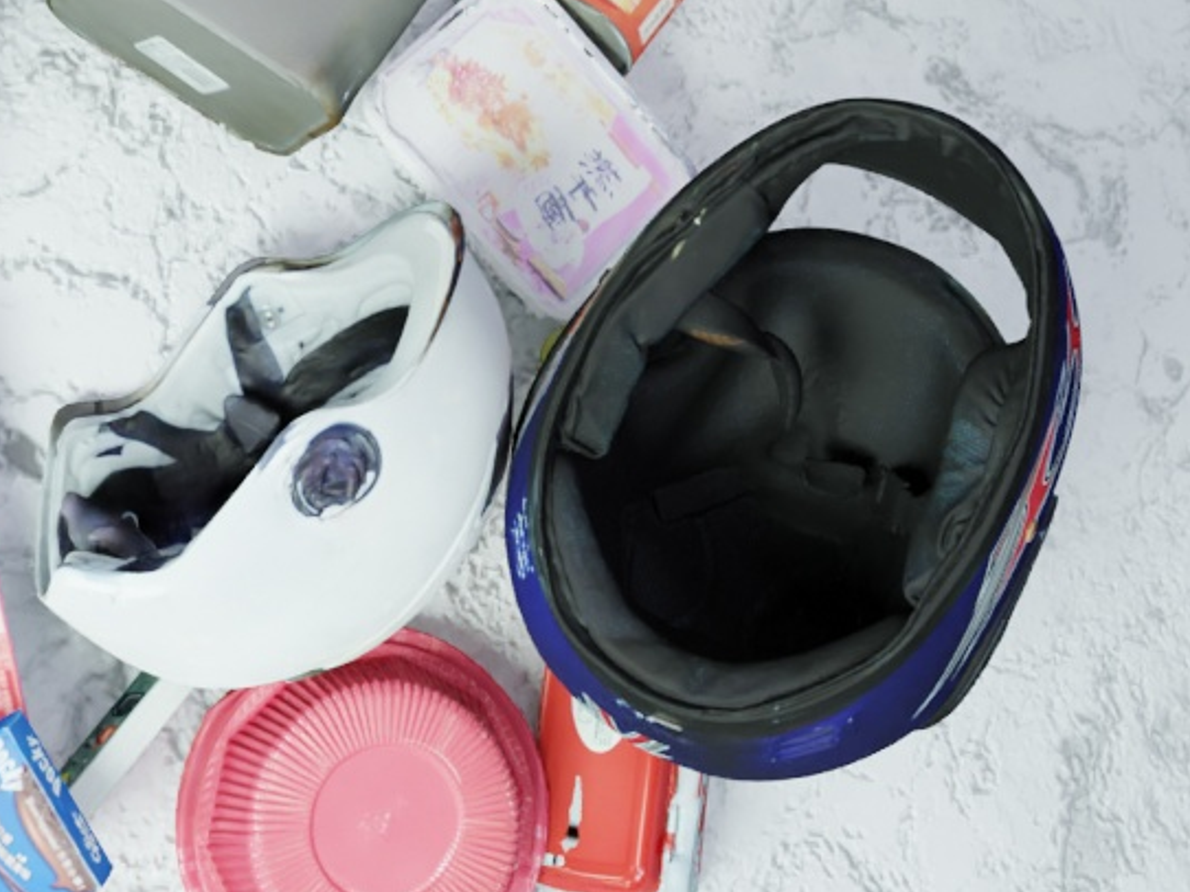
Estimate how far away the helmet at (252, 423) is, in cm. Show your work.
Opposite edges: (273, 260), (273, 683)
Actual size ≈ 20.1 cm
Size in the image = 683 - 260 = 423 px
Focal length ≈ 2010 px
Depth = focal length × actual size / size in the image = 2010 × 20.1 / 423 = 95.5 cm
